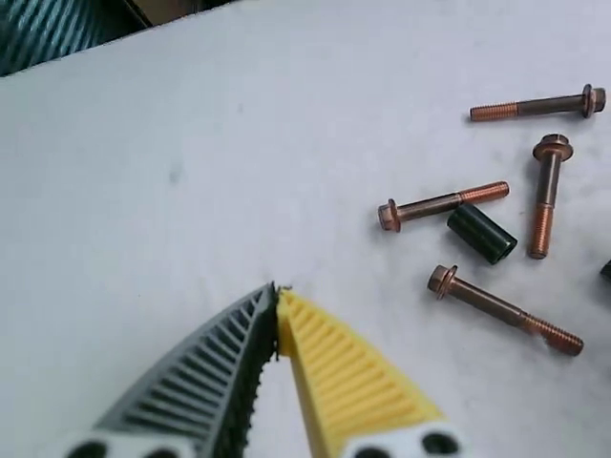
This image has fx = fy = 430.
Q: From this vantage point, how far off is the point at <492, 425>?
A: 0.193 m
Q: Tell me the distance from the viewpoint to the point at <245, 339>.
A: 0.107 m
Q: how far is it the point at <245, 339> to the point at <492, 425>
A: 0.144 m
